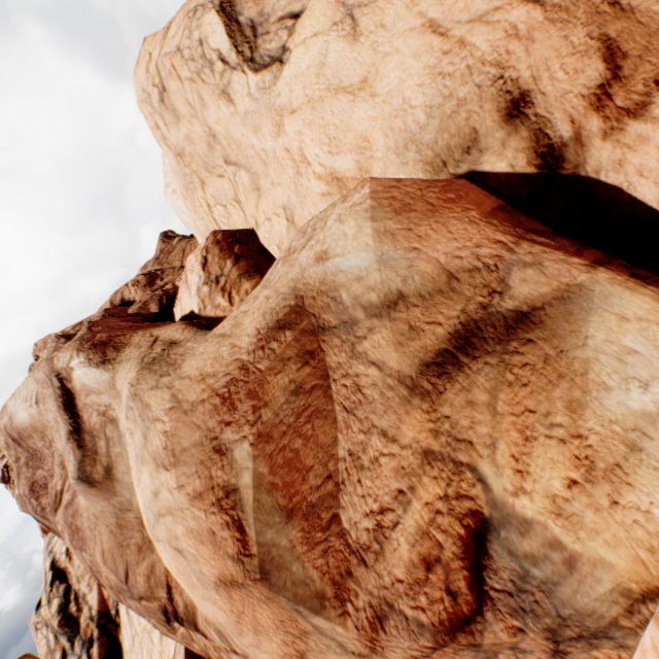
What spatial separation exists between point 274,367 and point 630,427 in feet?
12.4

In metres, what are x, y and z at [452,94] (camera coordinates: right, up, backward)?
(1.79, 3.42, -4.79)

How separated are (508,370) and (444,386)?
0.68 metres

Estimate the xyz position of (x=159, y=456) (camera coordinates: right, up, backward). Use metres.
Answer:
(-2.28, -1.70, -4.40)

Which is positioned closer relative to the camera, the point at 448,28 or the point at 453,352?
the point at 453,352

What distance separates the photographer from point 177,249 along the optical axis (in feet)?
117

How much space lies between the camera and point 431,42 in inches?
195

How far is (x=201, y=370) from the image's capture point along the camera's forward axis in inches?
182

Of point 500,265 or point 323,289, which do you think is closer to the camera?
point 500,265

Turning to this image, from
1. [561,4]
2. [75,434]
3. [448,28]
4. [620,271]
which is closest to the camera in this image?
[620,271]

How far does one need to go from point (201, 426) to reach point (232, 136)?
25.3 ft

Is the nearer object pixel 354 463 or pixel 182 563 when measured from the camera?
pixel 354 463

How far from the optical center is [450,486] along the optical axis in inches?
138

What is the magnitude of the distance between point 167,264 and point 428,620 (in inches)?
1516

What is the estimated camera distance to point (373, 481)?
3.83 meters

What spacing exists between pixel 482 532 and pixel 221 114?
10.3 metres

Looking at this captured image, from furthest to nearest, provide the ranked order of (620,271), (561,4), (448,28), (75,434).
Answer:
1. (75,434)
2. (448,28)
3. (561,4)
4. (620,271)

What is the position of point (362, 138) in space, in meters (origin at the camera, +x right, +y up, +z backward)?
(0.58, 3.30, -5.69)

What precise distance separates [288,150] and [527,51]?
14.1 feet

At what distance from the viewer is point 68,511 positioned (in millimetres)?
8680

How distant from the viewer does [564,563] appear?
301 cm

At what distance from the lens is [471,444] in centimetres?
354

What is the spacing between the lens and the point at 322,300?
4.23 metres
